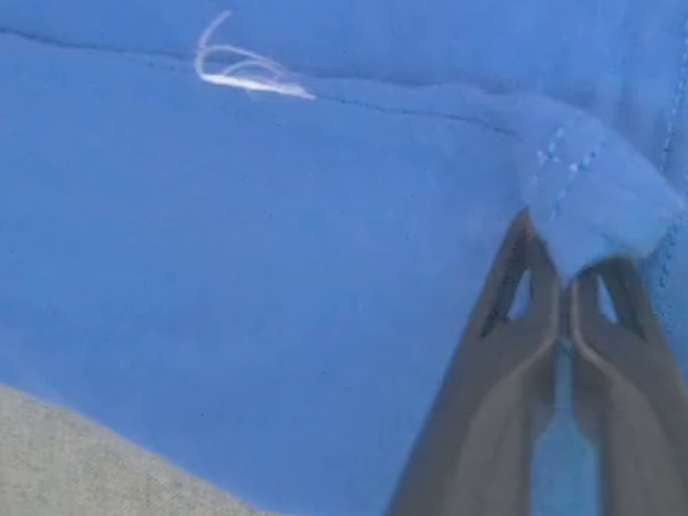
Question: I'm trying to tell which is farther from the camera, the point at (91, 449) or the point at (639, 448).
Answer: the point at (91, 449)

Question: Tell me the distance from the viewpoint to the point at (685, 429).
Answer: 6.5 centimeters

Question: Does the point at (491, 470) appear closer to the camera than the point at (510, 85) in this picture? Answer yes or no.
Answer: yes

